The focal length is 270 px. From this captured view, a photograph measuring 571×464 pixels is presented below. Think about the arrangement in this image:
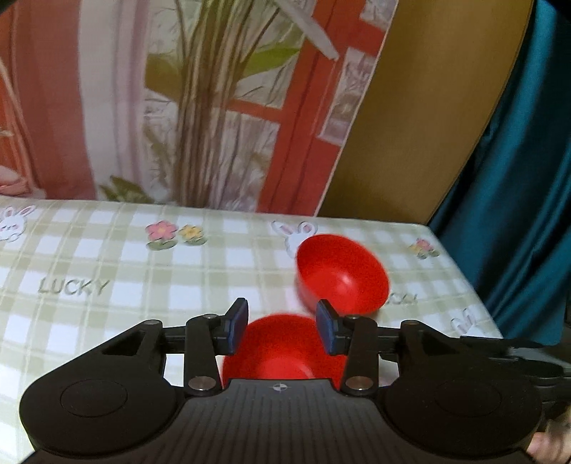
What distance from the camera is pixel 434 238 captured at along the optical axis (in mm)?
517

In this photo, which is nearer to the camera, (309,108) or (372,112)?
(309,108)

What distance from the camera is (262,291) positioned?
0.304 metres

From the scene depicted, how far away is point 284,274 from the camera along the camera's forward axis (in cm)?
33.2

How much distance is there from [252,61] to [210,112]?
8.8cm

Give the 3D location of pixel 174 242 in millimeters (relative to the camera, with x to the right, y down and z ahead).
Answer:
(-134, 1, 321)

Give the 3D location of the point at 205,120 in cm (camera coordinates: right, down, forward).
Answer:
(-10.1, -16.3, 32.4)

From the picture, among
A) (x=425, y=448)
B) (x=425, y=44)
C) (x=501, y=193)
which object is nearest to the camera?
(x=425, y=448)

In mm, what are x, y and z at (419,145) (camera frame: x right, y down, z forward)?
(262, -180, 428)

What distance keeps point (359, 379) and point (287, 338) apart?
0.593ft

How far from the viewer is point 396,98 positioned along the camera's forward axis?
0.361m

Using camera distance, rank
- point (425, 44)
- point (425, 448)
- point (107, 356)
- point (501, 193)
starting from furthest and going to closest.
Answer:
point (501, 193)
point (425, 44)
point (107, 356)
point (425, 448)

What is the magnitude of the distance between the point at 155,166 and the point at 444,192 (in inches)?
22.62

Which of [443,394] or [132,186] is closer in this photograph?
[443,394]

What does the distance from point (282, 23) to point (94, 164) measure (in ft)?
1.093

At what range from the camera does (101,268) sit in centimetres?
25.7

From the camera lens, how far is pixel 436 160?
1.481ft

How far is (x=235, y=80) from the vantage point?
289mm

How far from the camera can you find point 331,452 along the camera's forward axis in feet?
0.125

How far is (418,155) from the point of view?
0.443m

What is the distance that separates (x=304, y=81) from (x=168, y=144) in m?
0.207

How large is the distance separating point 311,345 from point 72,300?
25.3 centimetres
